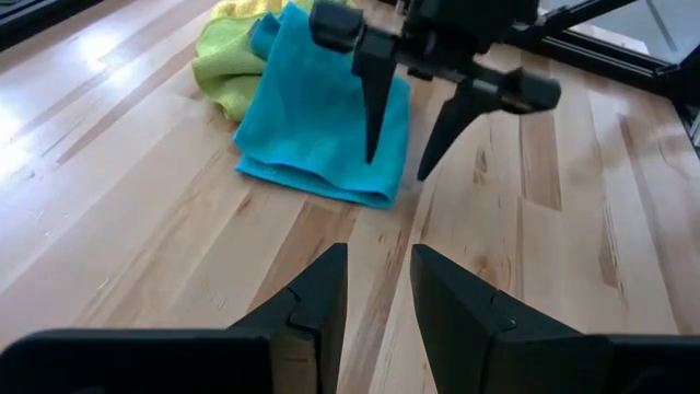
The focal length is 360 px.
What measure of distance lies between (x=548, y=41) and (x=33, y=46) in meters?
0.623

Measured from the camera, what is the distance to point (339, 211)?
28.2cm

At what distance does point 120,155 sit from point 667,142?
23.55 inches

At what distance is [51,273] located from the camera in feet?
0.682

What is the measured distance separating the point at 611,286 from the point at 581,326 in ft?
0.188

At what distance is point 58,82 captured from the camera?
311mm

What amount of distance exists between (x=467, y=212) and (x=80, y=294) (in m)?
0.282

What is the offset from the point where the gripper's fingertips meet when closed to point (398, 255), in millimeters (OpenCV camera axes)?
(24, 22, 157)

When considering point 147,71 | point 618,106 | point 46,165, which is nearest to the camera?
point 46,165

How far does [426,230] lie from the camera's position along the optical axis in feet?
0.943

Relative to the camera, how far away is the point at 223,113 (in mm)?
324

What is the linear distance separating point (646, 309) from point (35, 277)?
1.408 ft

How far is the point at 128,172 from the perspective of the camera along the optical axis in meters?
0.265

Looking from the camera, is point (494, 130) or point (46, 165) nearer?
point (46, 165)

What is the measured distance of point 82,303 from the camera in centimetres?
20.1

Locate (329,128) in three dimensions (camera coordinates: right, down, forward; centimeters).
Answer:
(-2.0, -6.3, 31.3)

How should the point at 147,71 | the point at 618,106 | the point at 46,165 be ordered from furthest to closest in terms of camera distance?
1. the point at 618,106
2. the point at 147,71
3. the point at 46,165

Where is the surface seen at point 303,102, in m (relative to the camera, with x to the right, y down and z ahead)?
(-0.043, -0.084, 0.305)

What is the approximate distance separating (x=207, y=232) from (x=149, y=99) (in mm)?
159

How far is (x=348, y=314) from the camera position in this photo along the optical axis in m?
0.231

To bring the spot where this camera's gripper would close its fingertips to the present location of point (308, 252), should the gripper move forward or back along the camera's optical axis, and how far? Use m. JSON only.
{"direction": "forward", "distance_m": 0.145}

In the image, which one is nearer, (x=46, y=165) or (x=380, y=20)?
(x=46, y=165)

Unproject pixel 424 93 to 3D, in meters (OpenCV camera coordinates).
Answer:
(0.083, -0.124, 0.409)

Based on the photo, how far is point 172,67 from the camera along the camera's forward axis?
352mm

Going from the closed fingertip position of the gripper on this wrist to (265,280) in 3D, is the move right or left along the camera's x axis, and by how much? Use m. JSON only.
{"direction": "left", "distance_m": 0.068}

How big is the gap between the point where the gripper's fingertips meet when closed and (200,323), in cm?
15.1
